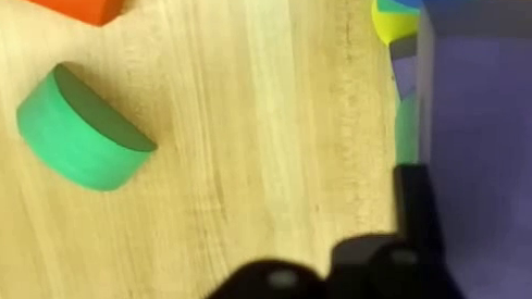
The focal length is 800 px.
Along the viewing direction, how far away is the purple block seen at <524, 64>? About 152 mm.
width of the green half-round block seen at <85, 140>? About 51 mm.
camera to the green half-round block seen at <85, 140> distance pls About 469 mm.
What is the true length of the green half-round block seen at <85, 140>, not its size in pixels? About 76 mm.
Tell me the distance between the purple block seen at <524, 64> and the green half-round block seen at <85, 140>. About 375 mm.
